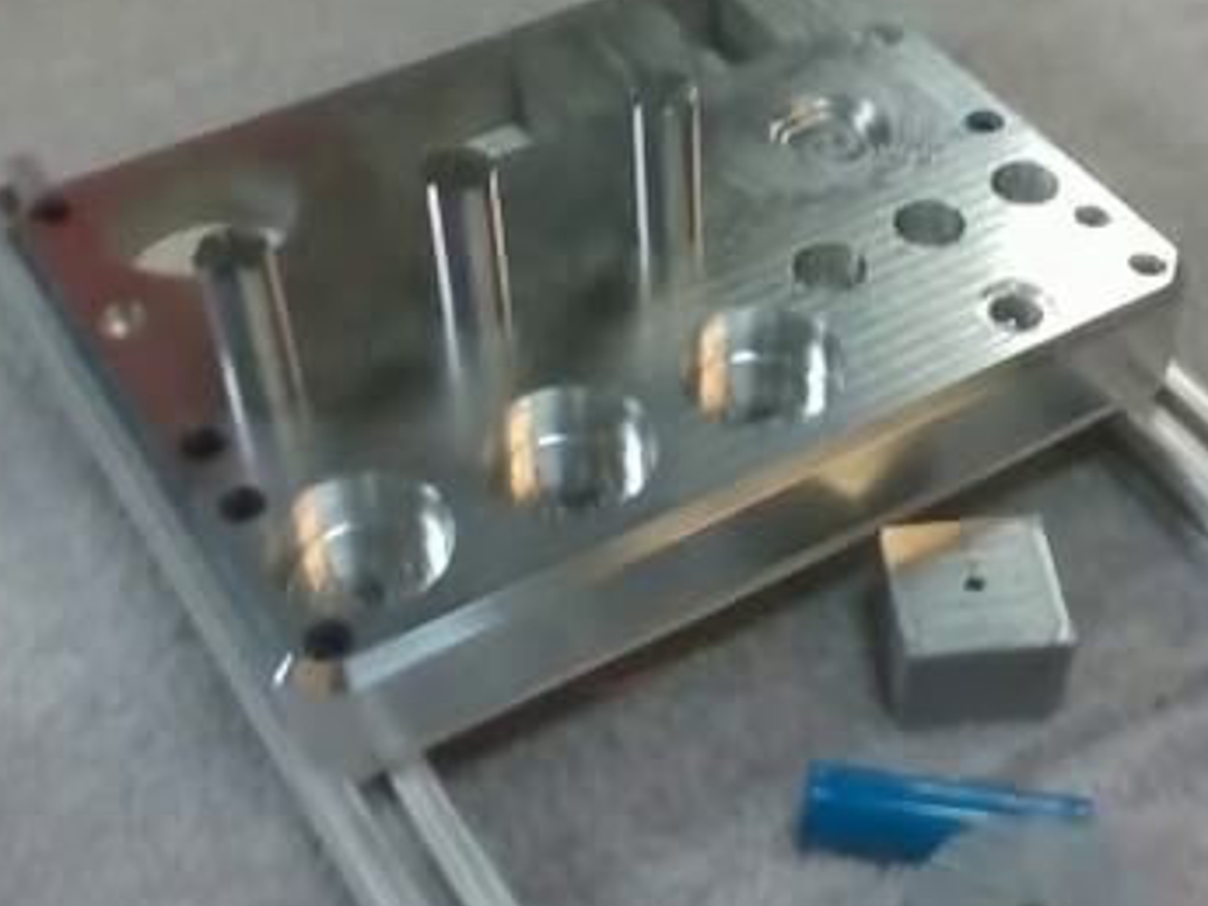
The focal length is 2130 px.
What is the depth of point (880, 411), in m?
0.50
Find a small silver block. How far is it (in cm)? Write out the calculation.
Pixel: (982, 634)
Opposite edges: (969, 523), (982, 722)
Size in pixels = sqrt((982 - 969)**2 + (722 - 523)**2) = 199 px
Physical size ~ 4.7 cm
Distance = focal length * physical size / size in pixels = 2130 * 4.7 / 199 = 50.3 cm
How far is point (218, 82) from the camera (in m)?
0.67
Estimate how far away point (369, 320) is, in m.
0.52
